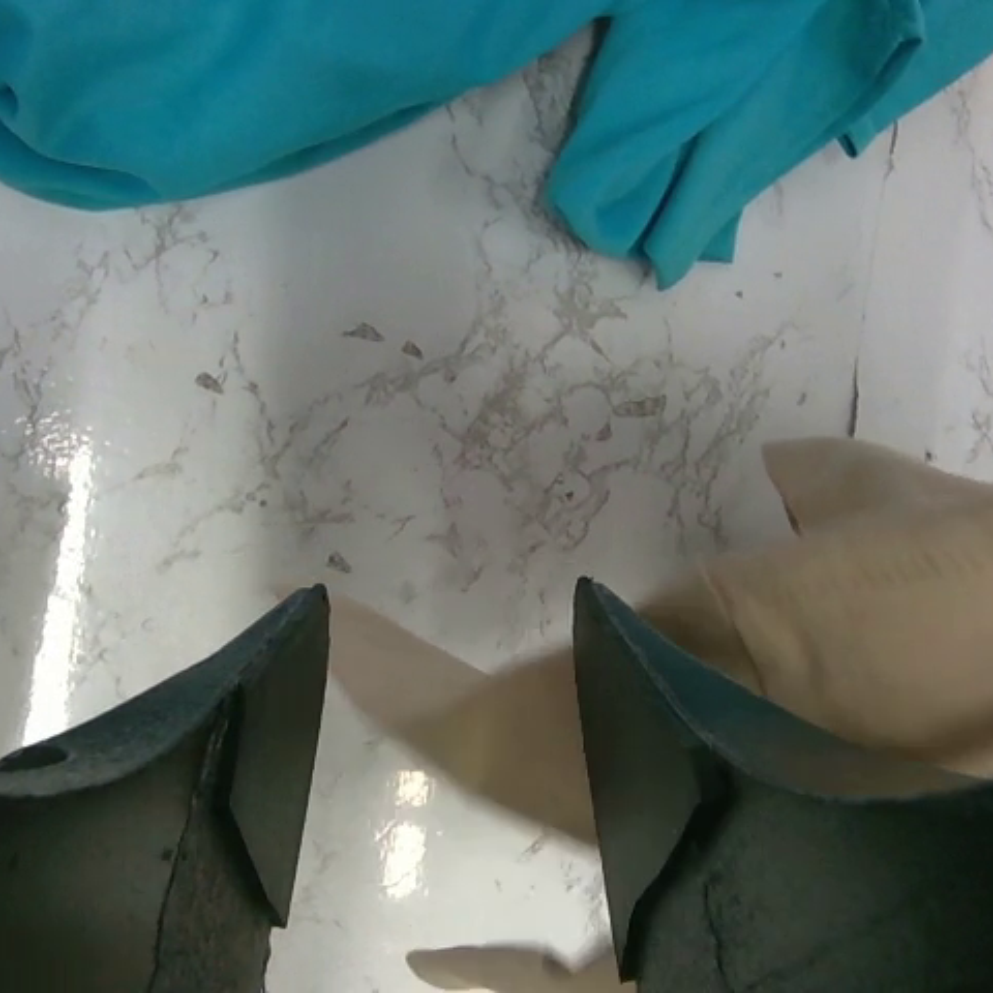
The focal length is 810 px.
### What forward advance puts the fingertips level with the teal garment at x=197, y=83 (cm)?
18.2 centimeters

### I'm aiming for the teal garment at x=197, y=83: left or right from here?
left

